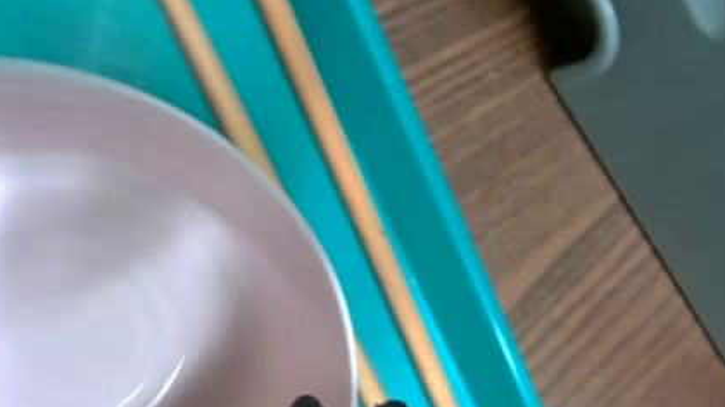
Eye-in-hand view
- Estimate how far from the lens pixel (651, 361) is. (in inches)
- The depth is 8.3 inches.
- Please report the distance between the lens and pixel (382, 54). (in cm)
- 14.5 centimeters or so.
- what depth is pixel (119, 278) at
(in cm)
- 13.4 centimeters.
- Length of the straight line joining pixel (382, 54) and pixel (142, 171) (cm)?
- approx 6.6 centimeters
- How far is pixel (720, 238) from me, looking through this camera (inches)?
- Roughly 6.9 inches.
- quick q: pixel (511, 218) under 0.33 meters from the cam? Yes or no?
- Yes.
